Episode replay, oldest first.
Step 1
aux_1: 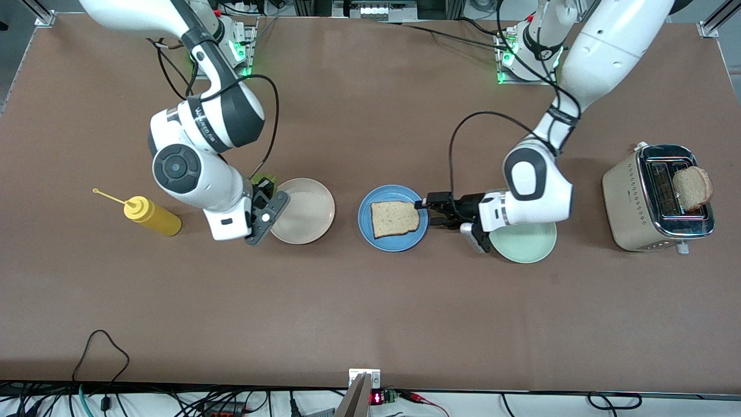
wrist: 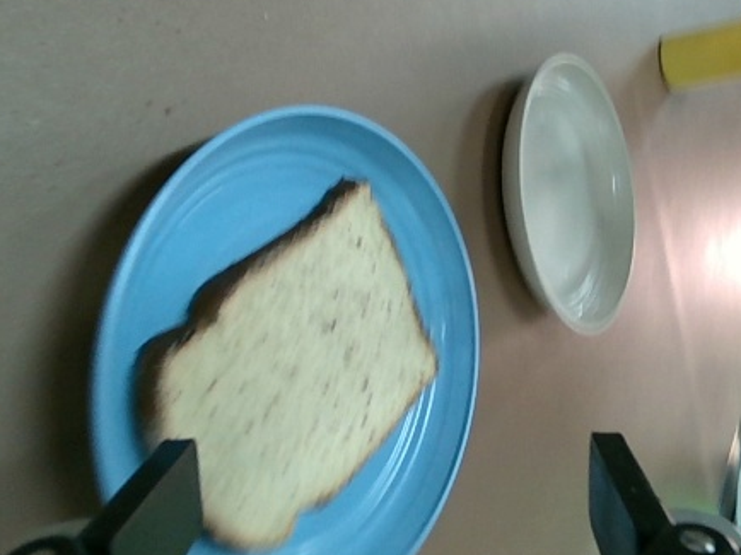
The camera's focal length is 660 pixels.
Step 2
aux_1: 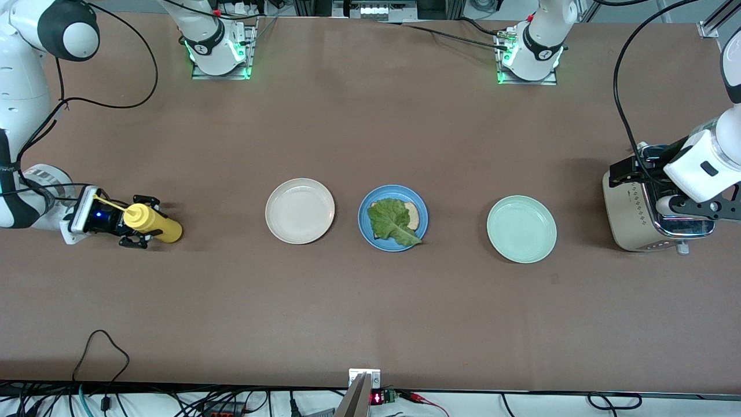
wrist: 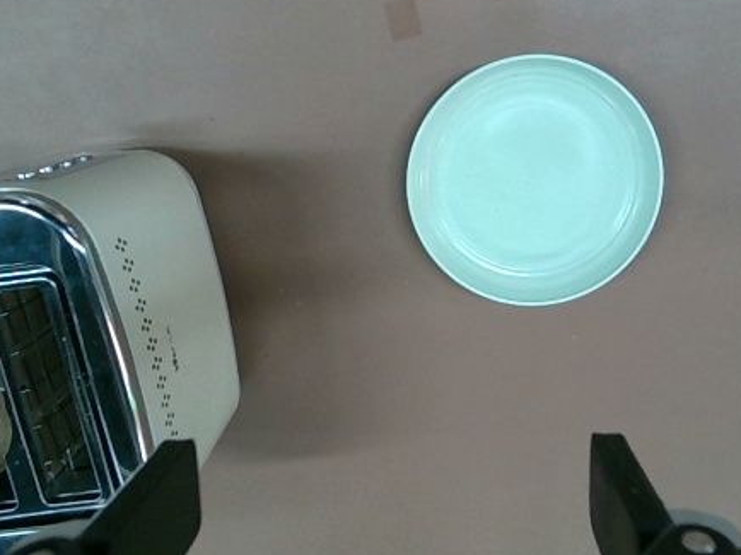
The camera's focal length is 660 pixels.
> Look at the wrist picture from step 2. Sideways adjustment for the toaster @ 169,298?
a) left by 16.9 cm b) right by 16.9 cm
a
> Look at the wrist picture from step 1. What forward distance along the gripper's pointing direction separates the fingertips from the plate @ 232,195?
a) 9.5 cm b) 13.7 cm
a
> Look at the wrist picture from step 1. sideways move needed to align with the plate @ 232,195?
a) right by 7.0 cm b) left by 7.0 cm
b
